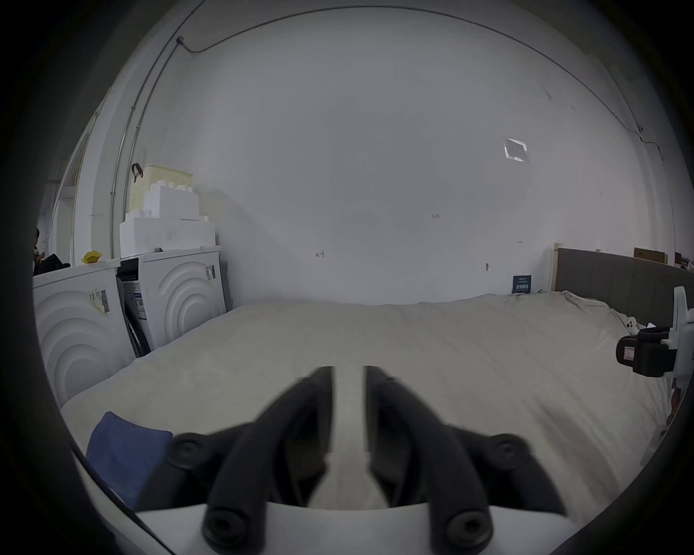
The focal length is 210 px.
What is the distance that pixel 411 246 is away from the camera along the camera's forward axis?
1.063m

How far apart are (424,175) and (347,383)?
1.072 meters

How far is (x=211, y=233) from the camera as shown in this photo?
105.2cm

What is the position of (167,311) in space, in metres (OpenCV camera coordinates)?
(-0.763, 0.144, 0.647)

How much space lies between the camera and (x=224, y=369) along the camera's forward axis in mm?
445

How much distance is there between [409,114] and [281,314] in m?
1.310

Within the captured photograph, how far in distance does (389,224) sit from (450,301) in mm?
560

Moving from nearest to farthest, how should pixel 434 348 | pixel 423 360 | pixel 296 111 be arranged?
1. pixel 423 360
2. pixel 434 348
3. pixel 296 111

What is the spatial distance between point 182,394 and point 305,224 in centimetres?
97.0

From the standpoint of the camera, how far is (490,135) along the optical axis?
892mm

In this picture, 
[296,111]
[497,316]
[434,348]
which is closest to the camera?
[434,348]

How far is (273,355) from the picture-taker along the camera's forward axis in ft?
1.757

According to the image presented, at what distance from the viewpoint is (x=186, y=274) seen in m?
0.786

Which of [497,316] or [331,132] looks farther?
[331,132]

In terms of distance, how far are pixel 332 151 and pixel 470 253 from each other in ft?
3.181

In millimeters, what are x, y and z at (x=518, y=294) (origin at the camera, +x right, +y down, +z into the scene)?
(1019, 99, 948)

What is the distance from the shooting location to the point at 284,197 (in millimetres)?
1082

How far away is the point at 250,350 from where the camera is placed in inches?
21.69

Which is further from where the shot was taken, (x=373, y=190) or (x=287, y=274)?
(x=287, y=274)

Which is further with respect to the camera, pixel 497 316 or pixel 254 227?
pixel 254 227

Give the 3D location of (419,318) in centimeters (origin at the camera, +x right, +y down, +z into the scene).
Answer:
(29.6, 16.9, 79.2)

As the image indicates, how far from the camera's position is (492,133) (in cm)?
88.7

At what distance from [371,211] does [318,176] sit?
356 mm
